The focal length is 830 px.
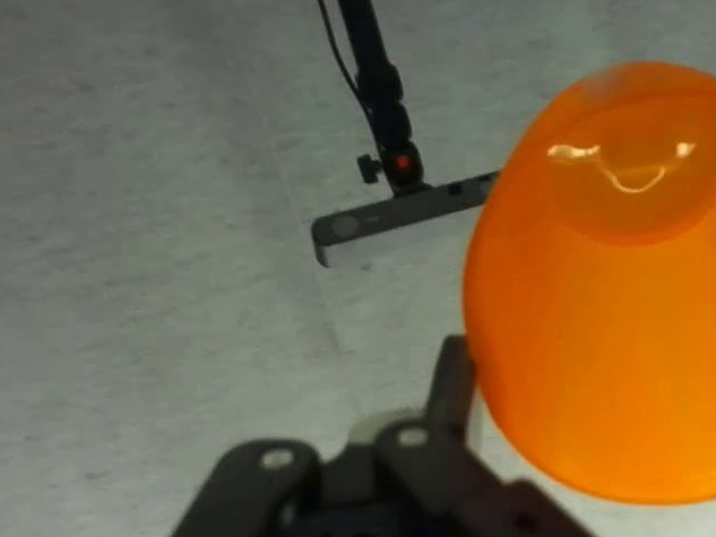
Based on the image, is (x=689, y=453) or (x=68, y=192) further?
(x=68, y=192)

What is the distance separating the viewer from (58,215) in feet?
3.463

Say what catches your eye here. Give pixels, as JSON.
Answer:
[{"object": "orange cup", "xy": [675, 310]}]

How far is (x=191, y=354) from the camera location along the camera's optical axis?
110.1cm

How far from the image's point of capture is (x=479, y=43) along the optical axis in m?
0.975

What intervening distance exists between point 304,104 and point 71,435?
0.515 meters

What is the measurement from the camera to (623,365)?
6.16 inches

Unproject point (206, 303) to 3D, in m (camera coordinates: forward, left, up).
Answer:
(1.086, 0.186, -0.044)

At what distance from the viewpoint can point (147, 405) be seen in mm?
1116

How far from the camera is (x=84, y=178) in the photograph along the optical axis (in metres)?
1.044

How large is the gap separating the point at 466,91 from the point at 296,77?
203mm

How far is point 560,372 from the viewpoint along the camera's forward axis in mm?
155

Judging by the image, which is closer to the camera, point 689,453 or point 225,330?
point 689,453

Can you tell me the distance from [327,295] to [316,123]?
0.217 metres

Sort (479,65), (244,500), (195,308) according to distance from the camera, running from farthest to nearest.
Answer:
(195,308) → (479,65) → (244,500)

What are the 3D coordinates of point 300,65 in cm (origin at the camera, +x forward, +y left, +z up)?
(100.7, 6.6, 24.2)

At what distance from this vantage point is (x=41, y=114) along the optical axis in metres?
1.026

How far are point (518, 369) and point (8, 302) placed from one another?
1.029m
